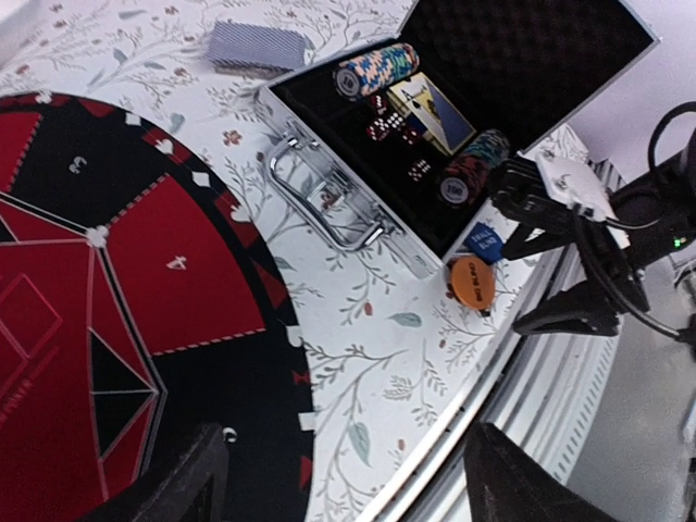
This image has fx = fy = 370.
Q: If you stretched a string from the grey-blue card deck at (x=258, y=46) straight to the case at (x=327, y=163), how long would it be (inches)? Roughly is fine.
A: 5in.
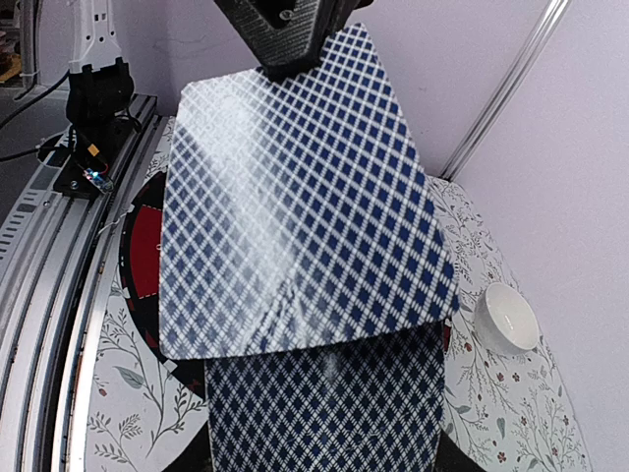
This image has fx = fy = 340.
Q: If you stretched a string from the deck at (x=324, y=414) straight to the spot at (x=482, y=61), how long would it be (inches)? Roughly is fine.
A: 31in.
